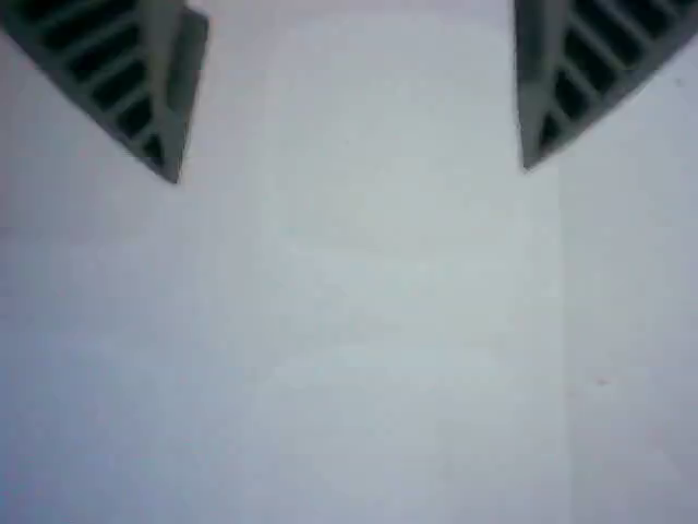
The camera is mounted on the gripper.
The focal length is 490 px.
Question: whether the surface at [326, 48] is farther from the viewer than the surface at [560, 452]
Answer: no

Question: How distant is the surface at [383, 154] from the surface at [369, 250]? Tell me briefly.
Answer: Roughly 40 mm.

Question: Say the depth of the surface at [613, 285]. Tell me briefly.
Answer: That's 212 mm.

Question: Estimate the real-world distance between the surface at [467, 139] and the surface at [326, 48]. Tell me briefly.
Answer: They're about 66 mm apart.

